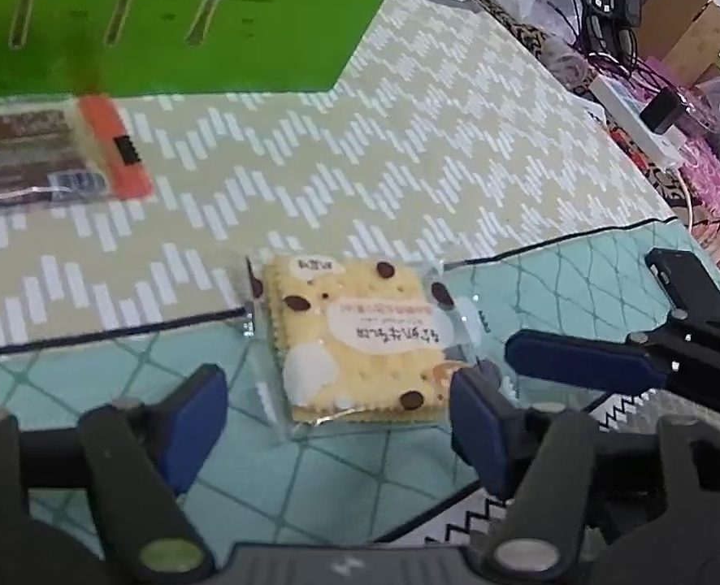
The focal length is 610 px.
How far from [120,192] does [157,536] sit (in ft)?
0.499

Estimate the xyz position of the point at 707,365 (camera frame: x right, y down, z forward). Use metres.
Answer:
(0.120, 0.028, 0.186)

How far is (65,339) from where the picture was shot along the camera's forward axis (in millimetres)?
152

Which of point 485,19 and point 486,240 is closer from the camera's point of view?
point 486,240

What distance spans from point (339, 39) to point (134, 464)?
23.7 centimetres

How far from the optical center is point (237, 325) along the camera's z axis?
0.607 ft

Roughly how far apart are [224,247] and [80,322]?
60 mm

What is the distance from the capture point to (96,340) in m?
0.158

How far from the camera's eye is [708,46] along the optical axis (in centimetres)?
134.8

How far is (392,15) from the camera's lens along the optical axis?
41.7 cm

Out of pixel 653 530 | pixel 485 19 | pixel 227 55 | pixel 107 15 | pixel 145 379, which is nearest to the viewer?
pixel 653 530

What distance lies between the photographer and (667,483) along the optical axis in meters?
0.075

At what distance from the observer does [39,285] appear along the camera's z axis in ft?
0.516

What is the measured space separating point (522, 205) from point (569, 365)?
0.455ft

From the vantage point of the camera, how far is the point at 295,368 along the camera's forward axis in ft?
0.577

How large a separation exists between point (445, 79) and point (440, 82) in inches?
0.52

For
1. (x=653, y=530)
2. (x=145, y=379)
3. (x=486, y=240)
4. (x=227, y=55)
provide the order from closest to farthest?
(x=653, y=530) → (x=145, y=379) → (x=227, y=55) → (x=486, y=240)

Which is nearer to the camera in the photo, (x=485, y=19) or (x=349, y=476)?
(x=349, y=476)

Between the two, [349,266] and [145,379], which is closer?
[145,379]

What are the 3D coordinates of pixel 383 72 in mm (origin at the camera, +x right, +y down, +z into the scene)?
(14, -129, 340)

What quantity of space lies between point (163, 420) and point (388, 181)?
0.187 metres

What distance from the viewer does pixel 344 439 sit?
0.179m

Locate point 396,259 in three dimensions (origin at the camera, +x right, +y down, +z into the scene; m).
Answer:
(0.015, -0.013, 0.241)
